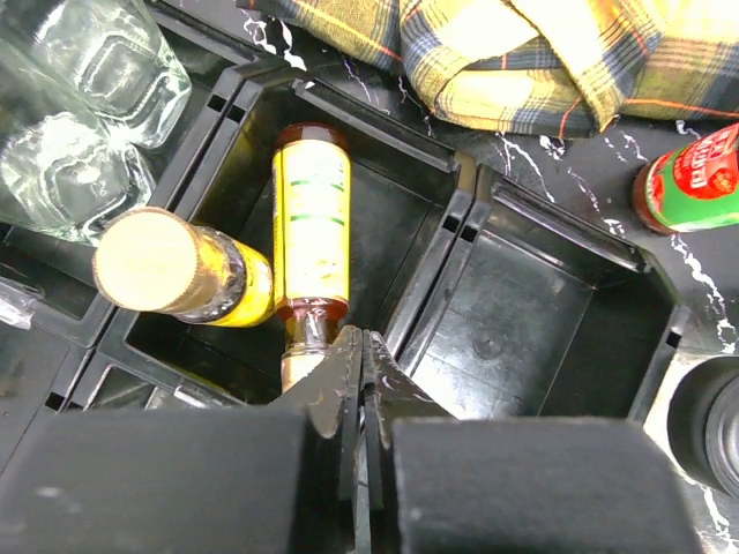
Input: how far away is point <146, 454> from point <298, 156>
(Unit: m) Number only.
Output: 0.219
Input: If you stretched a string from point <464, 359> straight to point <508, 59>, how long would it be? (Unit: m) Number only.
Output: 0.184
Input: Guess how far point <121, 169> is from the lens. (Unit: m) Number only.
Output: 0.247
Input: What's the distance from my viewpoint to point <464, 359>? (Unit: m) Number only.
Output: 0.284
Input: need distance point <121, 169> to point <255, 53>
(Unit: m) Number only.
Output: 0.098
Input: Could you estimate how far point <255, 53> is from the camera? (Unit: m) Number only.
Output: 0.250
Input: Quick one: depth of point <298, 156>? (Unit: m) Number only.
Output: 0.236
Input: What's the distance from my viewpoint to point <184, 208>? (Unit: m) Number only.
Output: 0.202
